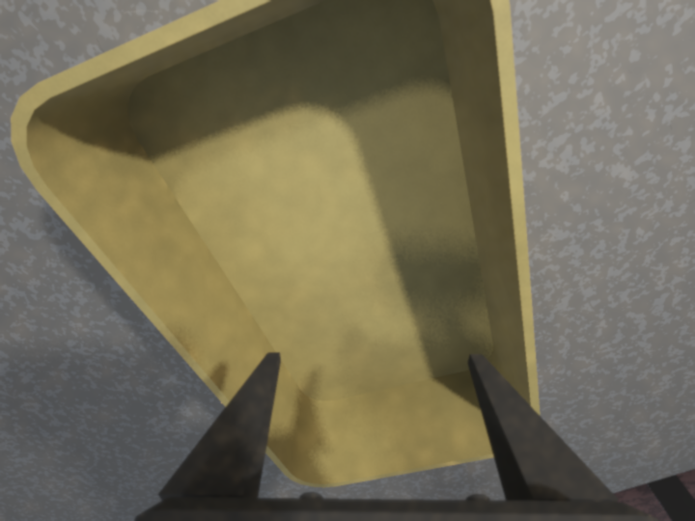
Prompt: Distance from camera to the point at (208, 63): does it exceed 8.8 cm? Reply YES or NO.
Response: YES

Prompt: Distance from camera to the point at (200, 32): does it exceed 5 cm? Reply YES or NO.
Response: YES

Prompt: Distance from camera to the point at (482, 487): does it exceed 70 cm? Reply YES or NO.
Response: NO

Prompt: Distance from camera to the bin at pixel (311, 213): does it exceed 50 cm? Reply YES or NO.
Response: NO

